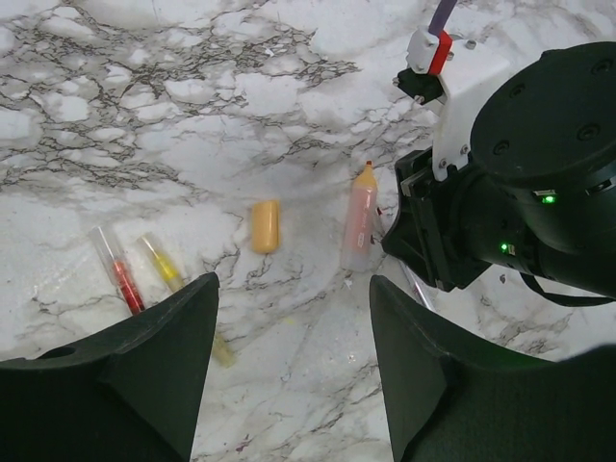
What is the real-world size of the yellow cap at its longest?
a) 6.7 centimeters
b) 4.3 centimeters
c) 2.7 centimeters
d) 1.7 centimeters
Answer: b) 4.3 centimeters
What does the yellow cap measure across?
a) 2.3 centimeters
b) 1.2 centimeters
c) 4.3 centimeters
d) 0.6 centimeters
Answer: a) 2.3 centimeters
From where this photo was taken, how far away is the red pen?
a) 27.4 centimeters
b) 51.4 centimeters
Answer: a) 27.4 centimeters
